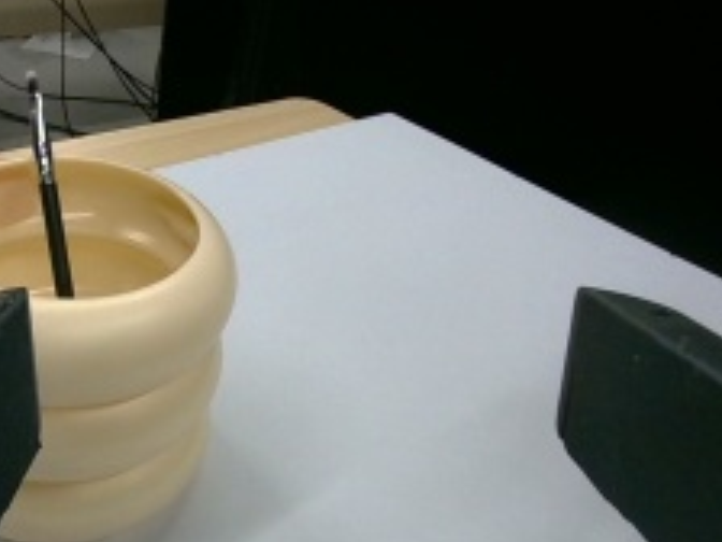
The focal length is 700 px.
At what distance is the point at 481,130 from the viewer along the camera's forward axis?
3.772 feet

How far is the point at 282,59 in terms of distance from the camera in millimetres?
1388

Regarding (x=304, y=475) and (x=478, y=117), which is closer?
(x=304, y=475)

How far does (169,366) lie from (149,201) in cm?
7.3

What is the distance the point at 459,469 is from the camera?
29.8 centimetres

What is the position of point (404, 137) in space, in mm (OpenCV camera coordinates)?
(33, -110, 590)

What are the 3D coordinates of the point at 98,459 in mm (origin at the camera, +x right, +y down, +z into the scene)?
(-76, 55, 194)

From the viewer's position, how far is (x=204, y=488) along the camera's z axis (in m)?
0.253

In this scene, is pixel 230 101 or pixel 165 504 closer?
pixel 165 504

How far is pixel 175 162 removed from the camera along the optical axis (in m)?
0.499

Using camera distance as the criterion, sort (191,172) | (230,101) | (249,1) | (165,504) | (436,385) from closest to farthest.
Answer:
(165,504), (436,385), (191,172), (249,1), (230,101)

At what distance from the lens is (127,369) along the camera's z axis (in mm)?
179

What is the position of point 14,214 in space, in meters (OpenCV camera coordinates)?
(-0.123, -0.020, 0.233)

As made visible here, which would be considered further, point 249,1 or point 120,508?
point 249,1

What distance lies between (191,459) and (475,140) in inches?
39.15

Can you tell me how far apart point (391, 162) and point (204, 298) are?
36.1 cm

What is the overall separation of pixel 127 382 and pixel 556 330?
280 millimetres

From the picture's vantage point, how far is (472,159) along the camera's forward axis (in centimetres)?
58.4

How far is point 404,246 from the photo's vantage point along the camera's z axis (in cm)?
44.0

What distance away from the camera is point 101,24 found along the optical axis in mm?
1666

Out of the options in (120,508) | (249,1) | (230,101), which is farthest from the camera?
(230,101)

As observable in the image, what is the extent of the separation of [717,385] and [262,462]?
0.217m
